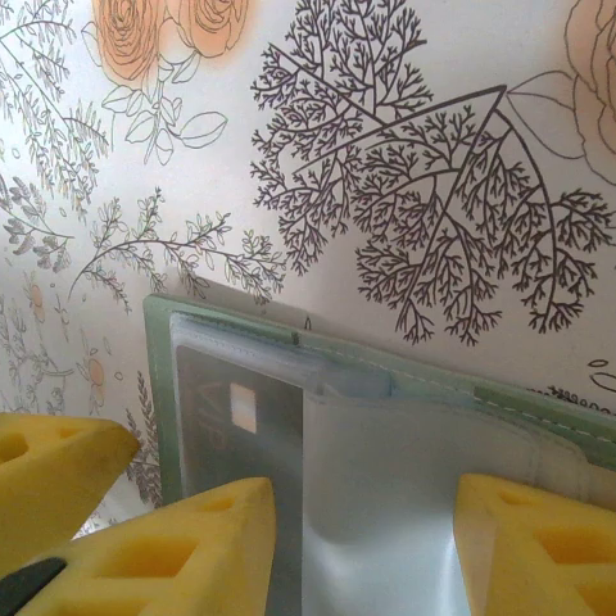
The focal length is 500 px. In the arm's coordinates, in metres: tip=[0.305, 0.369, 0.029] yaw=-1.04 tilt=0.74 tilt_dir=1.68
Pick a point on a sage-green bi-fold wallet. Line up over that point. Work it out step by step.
Sage-green bi-fold wallet: pixel (365, 435)
Where the gripper would land: (389, 484)
Error right in the picture: about -0.004 m
Error up in the picture: about 0.011 m
Picture right, in the arm's axes = (cos(yaw), sin(yaw)) = (cos(-1.04), sin(-1.04)) = (0.506, -0.862)
Picture up, in the arm's axes = (-sin(yaw), cos(yaw)) = (0.862, 0.506)
Move = error right * picture right + error up * picture up = -0.004 * (0.506, -0.862) + 0.011 * (0.862, 0.506) = (0.007, 0.009) m
Goal = tip + move = (0.305, 0.369) + (0.007, 0.009) = (0.312, 0.378) m
Length of the move = sqrt(0.007^2 + 0.009^2) = 0.011 m
Lined up to begin with (within 0.02 m)? 0.011 < 0.02, so yes
